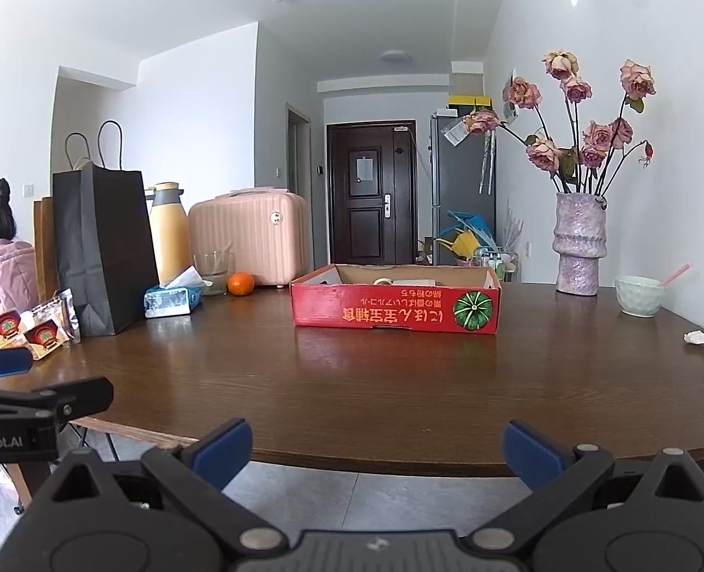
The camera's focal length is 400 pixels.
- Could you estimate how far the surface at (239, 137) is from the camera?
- Depth: 303.0 centimetres.
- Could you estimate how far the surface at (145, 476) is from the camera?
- Depth: 7.3 centimetres.
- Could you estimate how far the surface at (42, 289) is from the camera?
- Depth: 60.1 centimetres.
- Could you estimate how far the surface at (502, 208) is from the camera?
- Depth: 288.8 centimetres.
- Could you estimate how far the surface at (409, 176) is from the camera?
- Depth: 496.1 centimetres.
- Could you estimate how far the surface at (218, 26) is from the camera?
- Depth: 277.4 centimetres.
